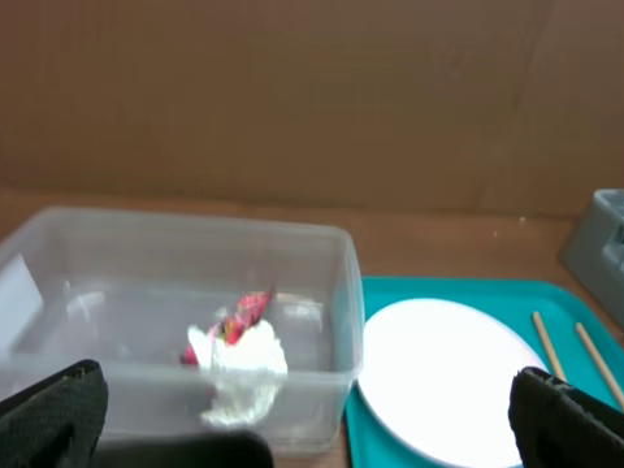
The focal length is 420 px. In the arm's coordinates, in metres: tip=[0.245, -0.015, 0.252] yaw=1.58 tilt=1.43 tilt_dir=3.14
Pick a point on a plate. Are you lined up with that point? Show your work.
Plate: at (446, 356)
Spot straight below the gripper: below the image
Error right in the image ≈ 0.162 m
Error up in the image ≈ 0.227 m
Image right, in the arm's axes = (cos(yaw), sin(yaw)) = (cos(1.58), sin(1.58)) = (-0.009, 1.000)
Image up, in the arm's axes = (-sin(yaw), cos(yaw)) = (-1.000, -0.009)
Move = error right · image right + error up · image up = 0.162 · (-0.009, 1.000) + 0.227 · (-1.000, -0.009) = (-0.228, 0.160) m
Target = tip + move = (0.245, -0.015) + (-0.228, 0.160) = (0.017, 0.145) m
Distance to move = √((-0.228)² + 0.160²) = 0.279 m
Lined up (within 0.02 m)? 0.279 ≥ 0.02, so no
